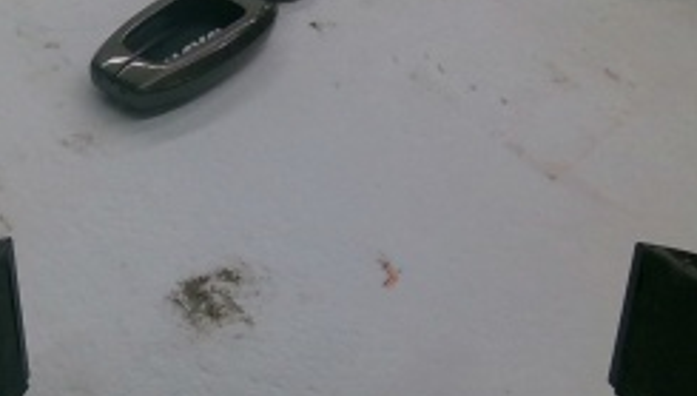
Question: From this vantage point, how far off is the dark key fob at [183, 41] (inches)?
Answer: 8.9 inches

Question: From this vantage point, how far off is point [129, 52] (inches)?
Answer: 8.2 inches

Question: From this vantage point, how far off is point [587, 38] (inches)?
Answer: 13.5 inches

Question: From this vantage point, how far off is point [172, 380] (inches)?
Answer: 5.8 inches

Question: From this vantage point, how far off is point [123, 29] (inches)?
Answer: 8.5 inches

Question: From this vantage point, how far off is point [379, 212] (inches)?
Answer: 8.3 inches

Question: Work out how far point [607, 314] is from the camera's viewpoint. Give it in inches.
Answer: 8.1 inches

